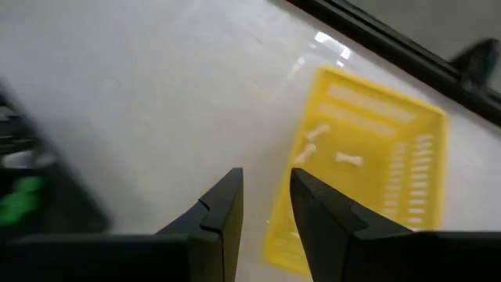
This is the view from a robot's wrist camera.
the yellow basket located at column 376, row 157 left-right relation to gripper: Right.
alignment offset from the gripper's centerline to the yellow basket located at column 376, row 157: 11.0cm to the right, 4.5cm down.
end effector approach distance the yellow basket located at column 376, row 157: 12.4cm.
